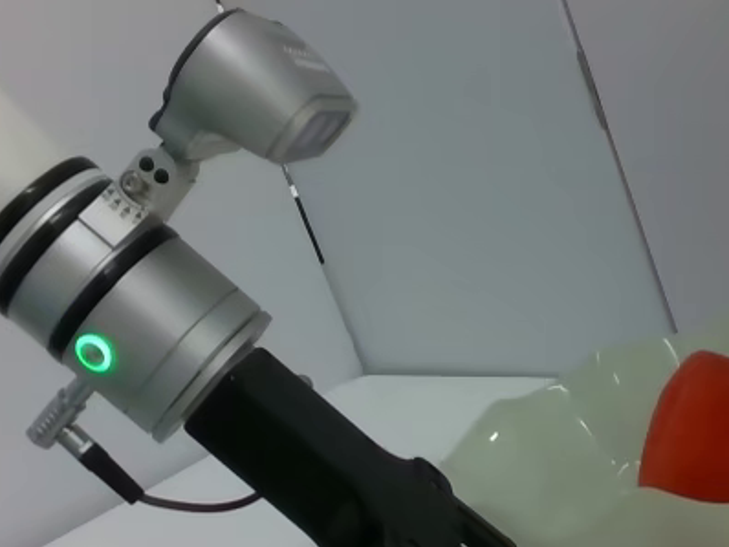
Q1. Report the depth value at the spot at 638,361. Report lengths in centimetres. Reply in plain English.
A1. The spot at 638,361 sits 57.1 centimetres from the camera.

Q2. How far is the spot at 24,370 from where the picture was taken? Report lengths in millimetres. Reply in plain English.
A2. From the lens, the spot at 24,370 is about 870 millimetres away.

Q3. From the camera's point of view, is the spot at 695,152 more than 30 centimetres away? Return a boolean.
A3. true

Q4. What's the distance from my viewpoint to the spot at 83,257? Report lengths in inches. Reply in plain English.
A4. In camera coordinates, the spot at 83,257 has a depth of 13.8 inches.

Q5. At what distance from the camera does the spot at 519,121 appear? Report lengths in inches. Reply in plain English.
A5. The range from the camera to the spot at 519,121 is 27.4 inches.

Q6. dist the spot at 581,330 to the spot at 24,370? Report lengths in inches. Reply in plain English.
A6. The spot at 24,370 lies at a distance from the spot at 581,330 of about 16.9 inches.

